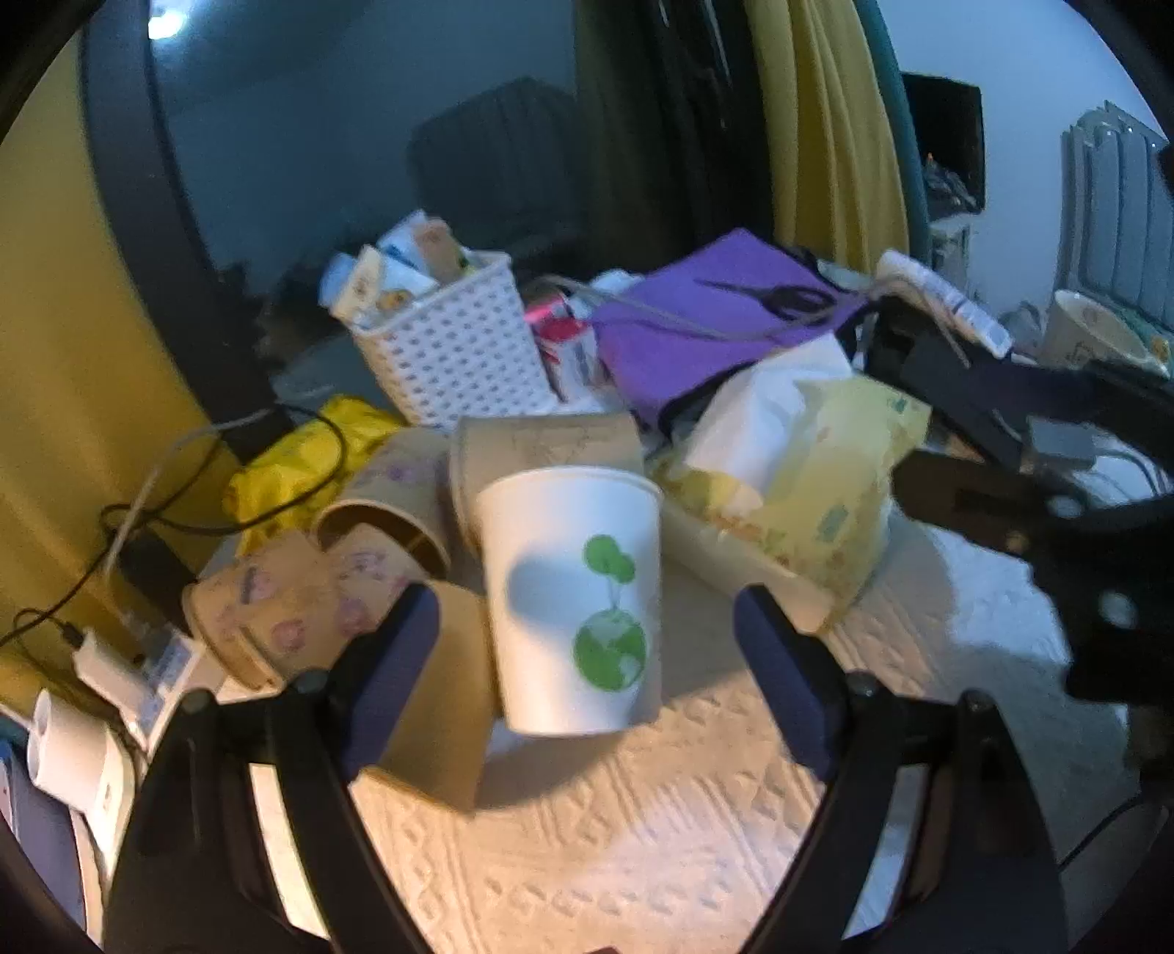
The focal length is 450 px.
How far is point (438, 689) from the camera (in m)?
0.129
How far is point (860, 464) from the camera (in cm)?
15.0
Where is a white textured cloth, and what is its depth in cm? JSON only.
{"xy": [658, 836], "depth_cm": 12.0}
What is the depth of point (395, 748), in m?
0.106
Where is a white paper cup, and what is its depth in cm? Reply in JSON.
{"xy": [569, 538], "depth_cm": 13.5}
